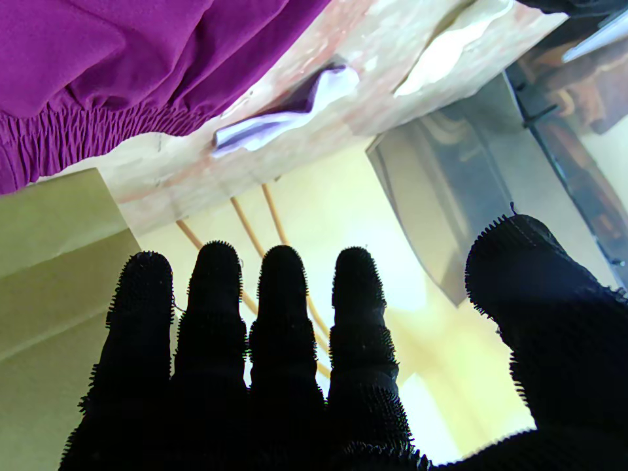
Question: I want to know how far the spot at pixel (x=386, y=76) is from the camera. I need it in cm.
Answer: Approximately 46.9 cm.

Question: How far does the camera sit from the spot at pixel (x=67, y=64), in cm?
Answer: Its depth is about 14.8 cm.

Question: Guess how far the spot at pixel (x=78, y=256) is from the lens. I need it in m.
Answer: It's about 0.243 m away.

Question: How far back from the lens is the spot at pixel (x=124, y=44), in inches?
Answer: Somewhere near 6.7 in.

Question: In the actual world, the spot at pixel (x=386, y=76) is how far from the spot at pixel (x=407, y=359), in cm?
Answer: Looks like 46.1 cm.

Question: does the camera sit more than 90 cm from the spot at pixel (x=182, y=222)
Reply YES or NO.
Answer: NO

